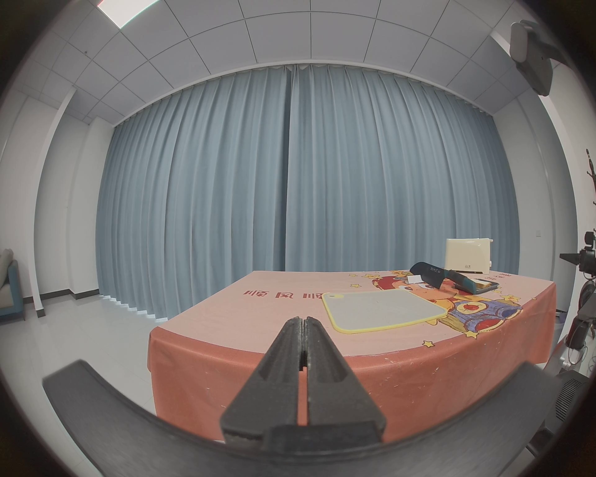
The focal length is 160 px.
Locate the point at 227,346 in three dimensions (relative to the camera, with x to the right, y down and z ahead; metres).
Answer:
(-0.099, 0.156, 0.194)

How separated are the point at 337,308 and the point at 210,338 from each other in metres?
0.256

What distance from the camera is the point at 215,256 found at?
1.286 meters

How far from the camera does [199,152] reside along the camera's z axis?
1.281 metres

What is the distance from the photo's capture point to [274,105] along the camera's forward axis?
1.258 meters

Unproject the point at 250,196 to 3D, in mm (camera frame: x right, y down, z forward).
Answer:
(-373, -327, 1241)

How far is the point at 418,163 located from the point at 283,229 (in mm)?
1337

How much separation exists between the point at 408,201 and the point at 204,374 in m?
1.516

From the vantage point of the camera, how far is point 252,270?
122.1cm

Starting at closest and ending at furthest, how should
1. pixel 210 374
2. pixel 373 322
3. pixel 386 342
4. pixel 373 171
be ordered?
pixel 210 374
pixel 386 342
pixel 373 322
pixel 373 171

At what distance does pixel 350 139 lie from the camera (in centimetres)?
121.5

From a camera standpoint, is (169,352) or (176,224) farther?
(176,224)

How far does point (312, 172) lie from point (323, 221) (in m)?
0.397

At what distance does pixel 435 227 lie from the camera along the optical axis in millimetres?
1149

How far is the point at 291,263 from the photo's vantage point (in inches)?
47.26

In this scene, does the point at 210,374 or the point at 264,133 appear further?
the point at 264,133

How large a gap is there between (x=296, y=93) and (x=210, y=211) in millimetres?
1387

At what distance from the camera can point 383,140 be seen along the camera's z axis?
46.61 inches

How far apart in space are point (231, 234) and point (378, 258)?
119.5 cm

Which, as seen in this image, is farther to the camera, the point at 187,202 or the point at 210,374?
the point at 187,202

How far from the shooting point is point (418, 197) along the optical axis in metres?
1.173

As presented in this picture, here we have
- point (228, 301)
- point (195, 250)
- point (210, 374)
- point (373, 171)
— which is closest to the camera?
point (210, 374)

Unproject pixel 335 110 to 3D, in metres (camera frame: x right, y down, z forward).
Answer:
(0.343, -1.153, 1.209)
